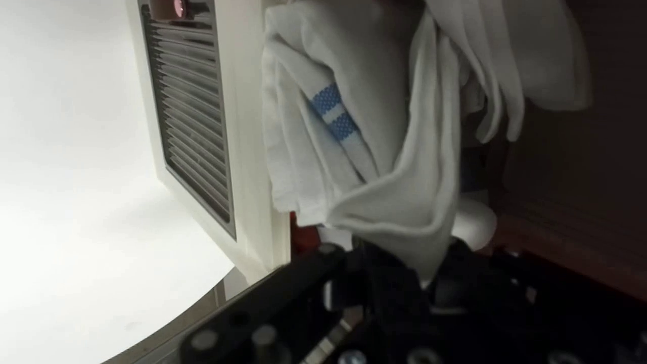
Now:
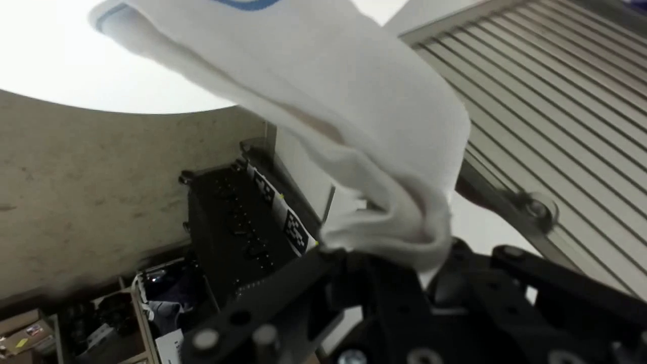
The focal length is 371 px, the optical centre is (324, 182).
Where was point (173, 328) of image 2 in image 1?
out of view
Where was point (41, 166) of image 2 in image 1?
out of view
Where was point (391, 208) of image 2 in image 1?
moved
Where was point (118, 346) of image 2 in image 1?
out of view
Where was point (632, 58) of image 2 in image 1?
out of view
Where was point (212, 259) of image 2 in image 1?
out of view
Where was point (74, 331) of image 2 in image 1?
out of view
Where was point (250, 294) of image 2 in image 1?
on the gripper
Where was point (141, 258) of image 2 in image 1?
out of view
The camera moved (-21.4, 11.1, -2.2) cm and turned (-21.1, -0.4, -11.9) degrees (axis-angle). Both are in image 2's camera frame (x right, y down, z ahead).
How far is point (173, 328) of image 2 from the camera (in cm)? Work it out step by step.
Same point in image 1: out of view, so can't triangulate
Estimated depth ≈ 206.5 cm
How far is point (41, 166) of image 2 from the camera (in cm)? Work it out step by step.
Same point in image 1: out of view, so can't triangulate
Estimated depth ≈ 153.8 cm
